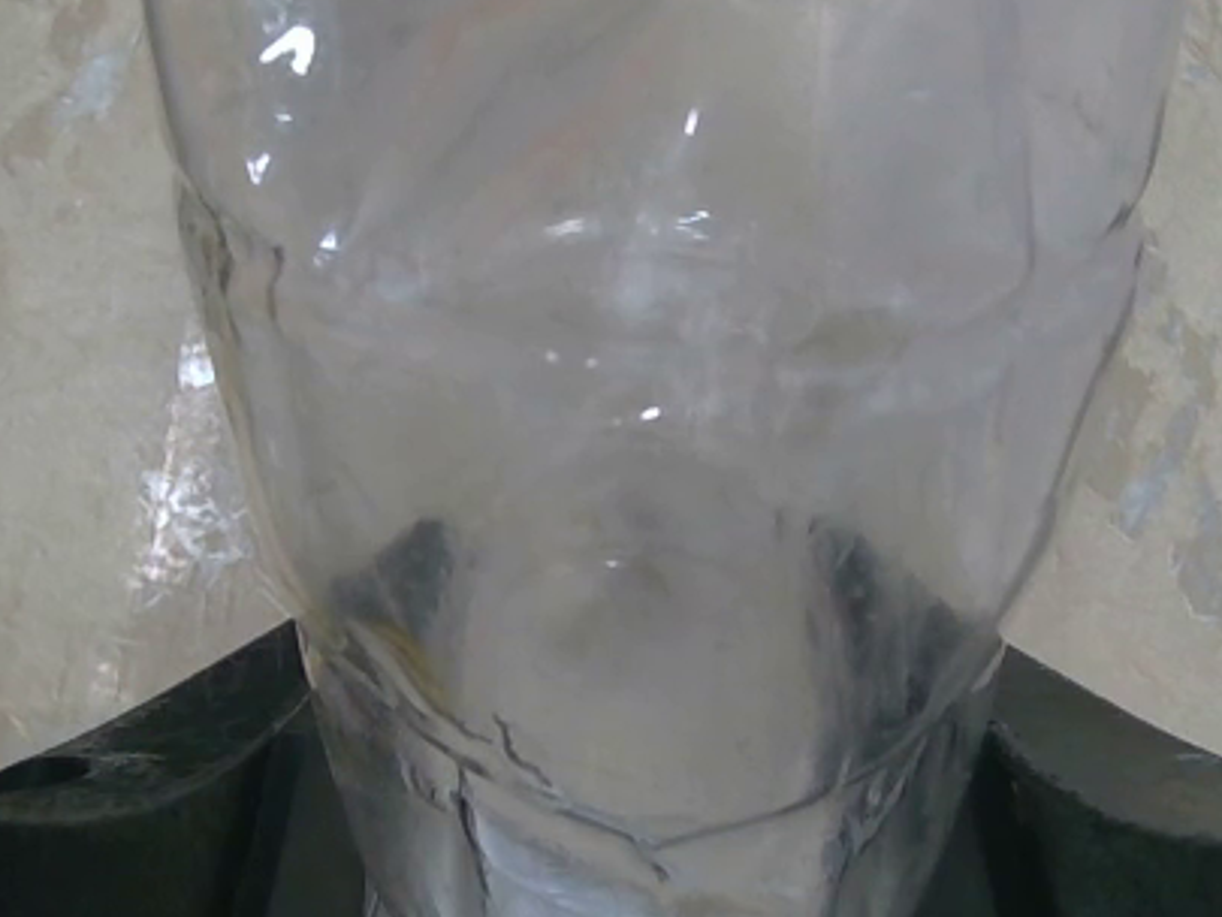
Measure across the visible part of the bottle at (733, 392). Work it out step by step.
Physical span ≈ 18.4 cm
Opposite edges: (224, 392), (1087, 392)
Span in the image = 1087 - 224 = 863 px
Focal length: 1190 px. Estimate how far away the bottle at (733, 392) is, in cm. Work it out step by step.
Depth = focal length × physical span / span in the image = 1190 × 18.4 / 863 = 25.4 cm
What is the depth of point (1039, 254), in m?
0.259
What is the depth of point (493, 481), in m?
0.251
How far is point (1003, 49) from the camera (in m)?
0.255
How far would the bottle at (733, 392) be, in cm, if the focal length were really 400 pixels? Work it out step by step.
Depth = focal length × physical span / span in the image = 400 × 18.4 / 863 = 8.5 cm
